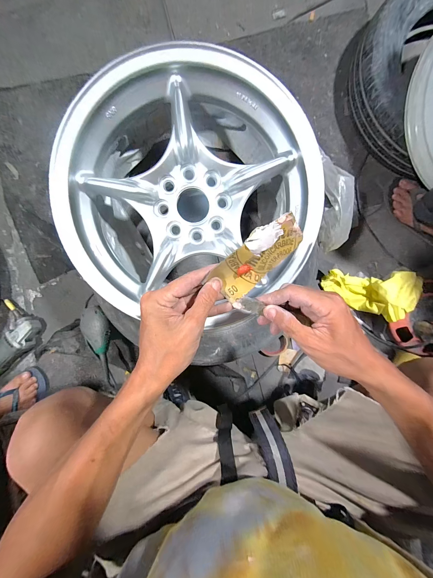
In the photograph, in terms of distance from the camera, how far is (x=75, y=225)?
14.19 inches

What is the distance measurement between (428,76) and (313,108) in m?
0.261

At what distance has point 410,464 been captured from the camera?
0.998ft

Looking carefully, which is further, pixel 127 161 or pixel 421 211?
pixel 421 211

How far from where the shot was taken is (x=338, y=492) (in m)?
0.330

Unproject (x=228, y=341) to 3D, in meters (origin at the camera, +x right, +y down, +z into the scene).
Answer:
(0.028, 0.119, 0.520)

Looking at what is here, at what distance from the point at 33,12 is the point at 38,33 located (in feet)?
0.178

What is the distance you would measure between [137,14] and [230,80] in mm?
629

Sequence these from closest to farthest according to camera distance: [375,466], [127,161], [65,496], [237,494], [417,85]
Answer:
[65,496] → [237,494] → [375,466] → [127,161] → [417,85]

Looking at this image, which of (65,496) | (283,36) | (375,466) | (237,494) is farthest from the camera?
(283,36)

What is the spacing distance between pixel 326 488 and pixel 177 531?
0.720 feet

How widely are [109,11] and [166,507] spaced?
1.187m

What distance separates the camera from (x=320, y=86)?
684 millimetres

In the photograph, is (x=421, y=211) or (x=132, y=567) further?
(x=421, y=211)

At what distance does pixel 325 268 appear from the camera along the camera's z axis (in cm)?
67.5

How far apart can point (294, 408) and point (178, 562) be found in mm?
318

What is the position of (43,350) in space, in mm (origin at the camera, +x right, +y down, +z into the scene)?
(-525, 187, 698)

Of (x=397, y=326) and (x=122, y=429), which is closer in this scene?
(x=122, y=429)

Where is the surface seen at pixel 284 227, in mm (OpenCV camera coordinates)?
(71, -64, 238)

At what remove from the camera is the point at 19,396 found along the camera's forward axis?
655 mm

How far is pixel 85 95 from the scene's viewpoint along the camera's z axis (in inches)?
12.39

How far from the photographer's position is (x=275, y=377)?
2.285ft

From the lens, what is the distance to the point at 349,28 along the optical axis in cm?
68.2
